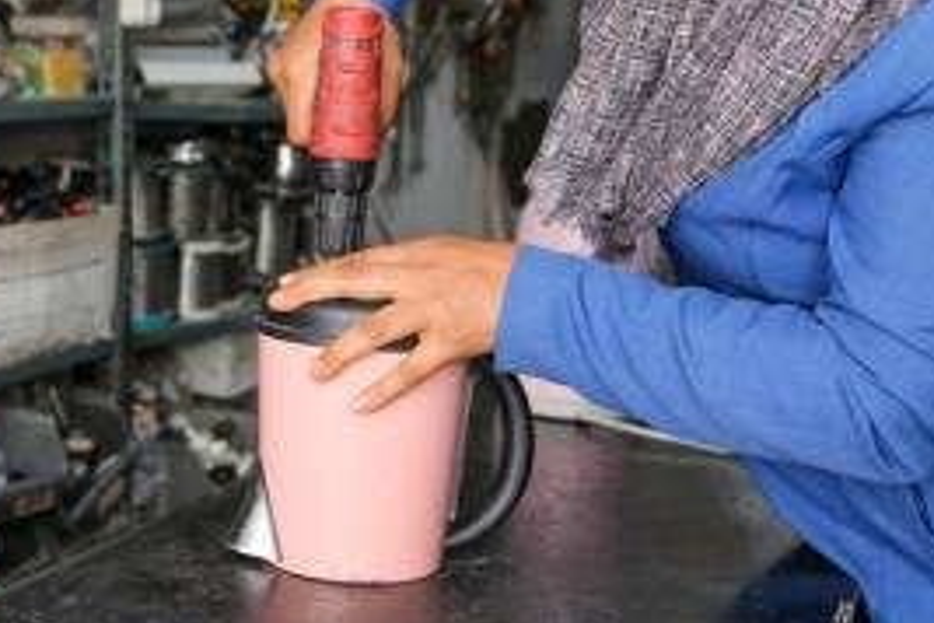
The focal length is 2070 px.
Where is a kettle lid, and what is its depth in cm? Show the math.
Position in the image: (320, 323)
Opposite edges: (253, 323), (414, 337)
Span in pixels = √((414 - 253)² + (337 - 323)²) = 162 px
True span ≈ 11.1 cm
Depth = focal length × true span / span in pixels = 2070 × 11.1 / 162 = 141.8 cm
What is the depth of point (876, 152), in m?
1.33
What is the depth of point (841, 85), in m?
1.36
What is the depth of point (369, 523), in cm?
148.8
